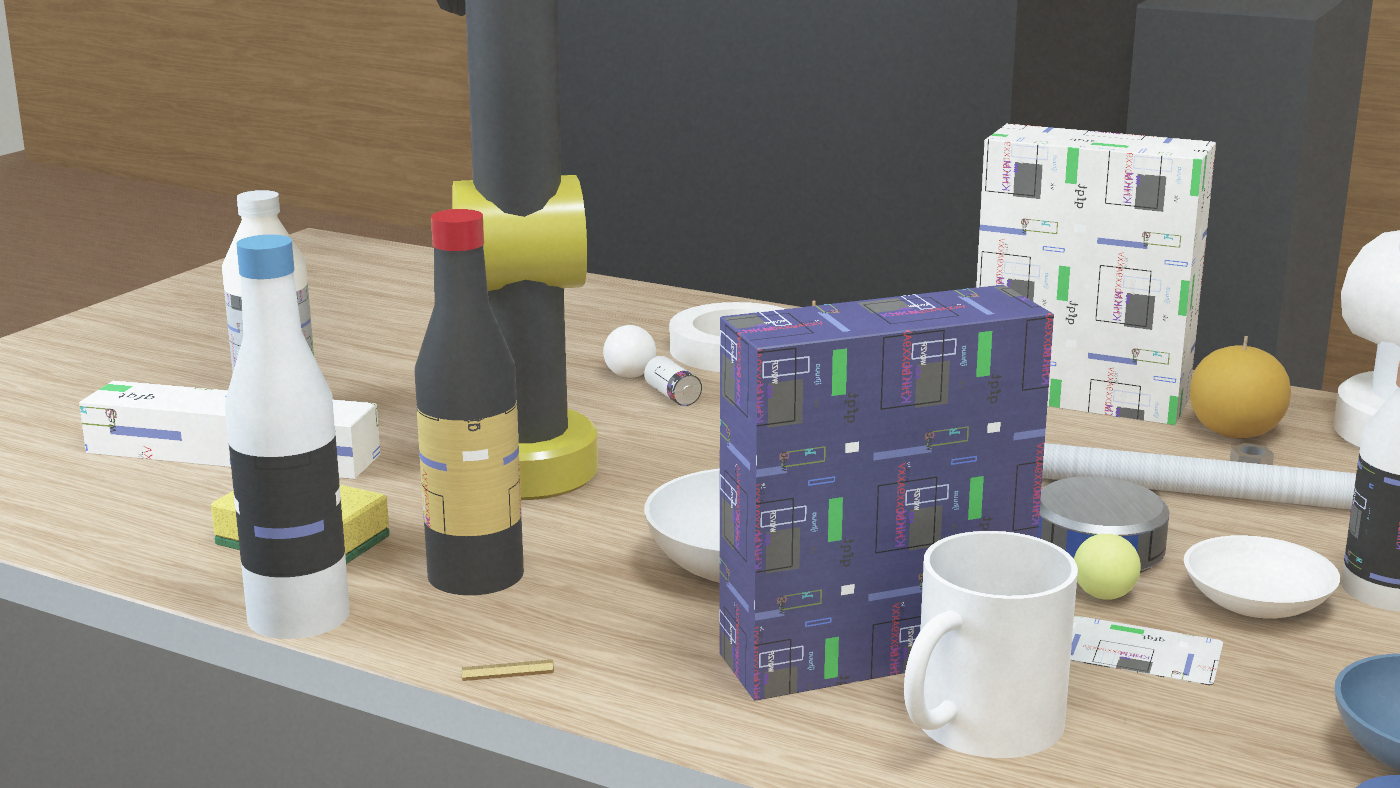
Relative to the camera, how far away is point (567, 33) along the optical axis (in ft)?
7.115

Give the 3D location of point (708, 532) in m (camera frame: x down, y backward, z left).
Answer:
(0.090, -1.143, -0.006)

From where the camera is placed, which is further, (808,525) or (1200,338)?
(1200,338)

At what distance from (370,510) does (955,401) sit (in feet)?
1.324

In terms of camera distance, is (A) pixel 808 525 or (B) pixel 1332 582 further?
(B) pixel 1332 582

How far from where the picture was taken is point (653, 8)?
210.0 centimetres

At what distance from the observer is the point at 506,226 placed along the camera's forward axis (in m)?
1.151

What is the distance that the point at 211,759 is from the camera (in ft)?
1.966

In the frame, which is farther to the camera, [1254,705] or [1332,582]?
[1332,582]

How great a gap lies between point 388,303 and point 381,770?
1096 mm

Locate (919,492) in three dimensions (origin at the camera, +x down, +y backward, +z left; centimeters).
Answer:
(5.3, -95.0, -11.8)

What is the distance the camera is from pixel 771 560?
93.3 cm

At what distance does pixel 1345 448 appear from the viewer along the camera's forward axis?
1293mm

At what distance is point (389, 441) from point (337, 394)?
4.49 inches

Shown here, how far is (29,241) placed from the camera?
5061 mm

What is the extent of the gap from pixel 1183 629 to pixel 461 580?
16.99 inches

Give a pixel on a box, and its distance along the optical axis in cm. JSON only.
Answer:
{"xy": [1102, 258], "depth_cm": 131.6}

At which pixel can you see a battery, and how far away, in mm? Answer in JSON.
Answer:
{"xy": [673, 380], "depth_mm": 1368}

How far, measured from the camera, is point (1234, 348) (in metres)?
1.301
